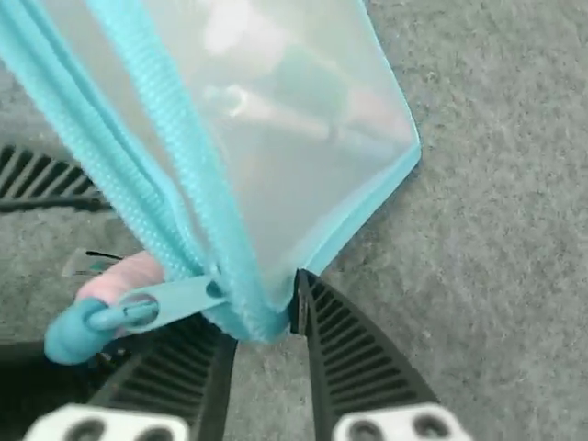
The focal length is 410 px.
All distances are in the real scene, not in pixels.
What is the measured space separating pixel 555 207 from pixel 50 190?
28.8 centimetres

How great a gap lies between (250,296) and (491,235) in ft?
0.67

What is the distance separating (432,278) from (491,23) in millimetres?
192

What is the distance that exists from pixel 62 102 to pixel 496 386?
260mm

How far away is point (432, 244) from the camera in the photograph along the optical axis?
0.26m

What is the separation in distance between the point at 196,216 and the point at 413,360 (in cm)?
18.4

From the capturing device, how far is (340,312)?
0.11m

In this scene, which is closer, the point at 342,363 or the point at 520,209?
the point at 342,363

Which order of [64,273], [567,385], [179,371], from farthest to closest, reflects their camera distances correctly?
[567,385] → [64,273] → [179,371]

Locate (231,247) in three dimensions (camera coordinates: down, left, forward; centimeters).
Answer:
(0.7, 1.9, 10.8)

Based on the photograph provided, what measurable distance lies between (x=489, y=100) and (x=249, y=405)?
0.811 ft

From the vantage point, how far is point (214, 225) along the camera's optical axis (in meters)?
0.10

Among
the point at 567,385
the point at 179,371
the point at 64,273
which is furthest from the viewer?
the point at 567,385

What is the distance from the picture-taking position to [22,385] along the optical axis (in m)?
0.11

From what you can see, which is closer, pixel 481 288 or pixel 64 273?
pixel 64 273

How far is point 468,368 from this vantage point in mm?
245

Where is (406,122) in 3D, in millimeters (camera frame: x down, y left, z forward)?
(-61, -64, 257)

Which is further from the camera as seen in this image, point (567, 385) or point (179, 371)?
point (567, 385)

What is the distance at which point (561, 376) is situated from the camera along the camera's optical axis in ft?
0.83

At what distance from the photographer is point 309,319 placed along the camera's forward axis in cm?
11.0

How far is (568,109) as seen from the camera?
29.5cm

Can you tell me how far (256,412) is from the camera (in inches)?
8.68

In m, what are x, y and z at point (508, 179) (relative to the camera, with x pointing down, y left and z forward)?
(-0.027, -0.136, 0.275)
